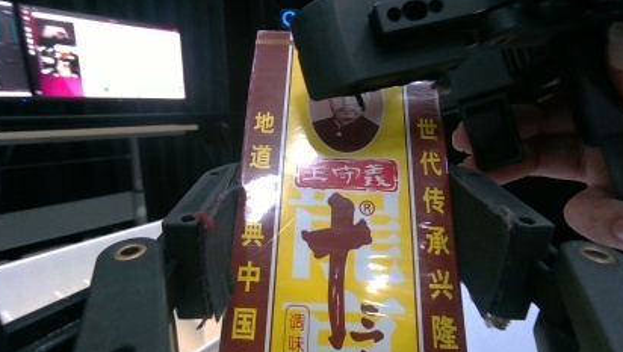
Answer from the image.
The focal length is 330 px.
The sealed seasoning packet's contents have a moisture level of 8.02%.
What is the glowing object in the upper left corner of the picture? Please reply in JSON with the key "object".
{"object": "monitor"}
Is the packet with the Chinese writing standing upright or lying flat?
It is being held upright.
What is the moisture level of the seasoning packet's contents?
8.02%
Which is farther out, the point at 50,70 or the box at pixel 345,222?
point at 50,70
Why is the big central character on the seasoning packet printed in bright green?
It isn't green; the big central character is dark reddish-brown.
